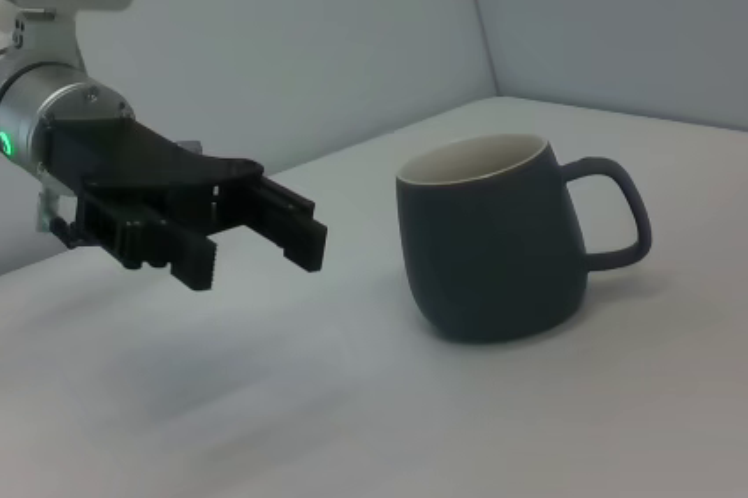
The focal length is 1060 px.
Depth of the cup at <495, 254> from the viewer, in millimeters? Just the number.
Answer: 523
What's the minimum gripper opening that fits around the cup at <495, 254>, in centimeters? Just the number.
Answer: 13.2
